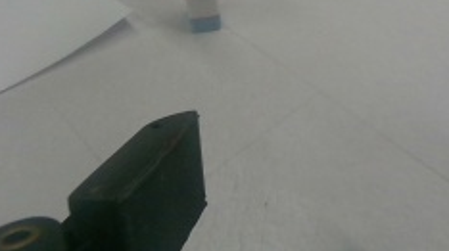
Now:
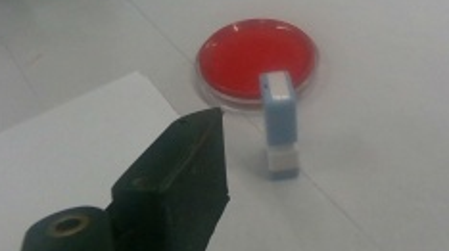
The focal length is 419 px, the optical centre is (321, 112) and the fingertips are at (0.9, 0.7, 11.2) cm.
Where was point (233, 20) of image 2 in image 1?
out of view
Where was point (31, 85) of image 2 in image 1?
out of view
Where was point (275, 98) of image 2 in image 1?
out of view
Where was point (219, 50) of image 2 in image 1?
out of view
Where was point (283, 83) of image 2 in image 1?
out of view
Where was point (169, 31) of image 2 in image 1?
out of view
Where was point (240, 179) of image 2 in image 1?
[162, 34]
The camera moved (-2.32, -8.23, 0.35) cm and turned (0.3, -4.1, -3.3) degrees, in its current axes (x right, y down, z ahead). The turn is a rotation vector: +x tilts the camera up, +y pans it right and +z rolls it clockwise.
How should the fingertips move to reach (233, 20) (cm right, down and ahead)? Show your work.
Match in image 1: out of view, so can't triangulate
Depth by eye ≈ 32.1 cm
Right of the camera = (x − centre x) × depth ÷ focal length = (233 − 321) × 32.1 ÷ 419 = -6.7 cm
Down from the camera = (y − centre y) × depth ÷ focal length = (20 − 112) × 32.1 ÷ 419 = -7.0 cm
From the fingertips = (right, down, depth) − fingertips = (-6.7, -7.0, 32.1) − (0.9, 0.7, 11.2) = (-7.6, -7.7, 20.9) cm
Between the fingers? no
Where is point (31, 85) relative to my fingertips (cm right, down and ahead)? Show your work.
Match in image 1: out of view, so can't triangulate
Depth by eye ≈ 27.1 cm
Right of the camera ≈ -19.0 cm
Down from the camera ≈ -1.8 cm
From the fingertips = (right, down, depth) − fingertips = (-19.0, -1.8, 27.1) − (0.9, 0.7, 11.2) = (-19.9, -2.5, 15.9) cm
Between the fingers? no
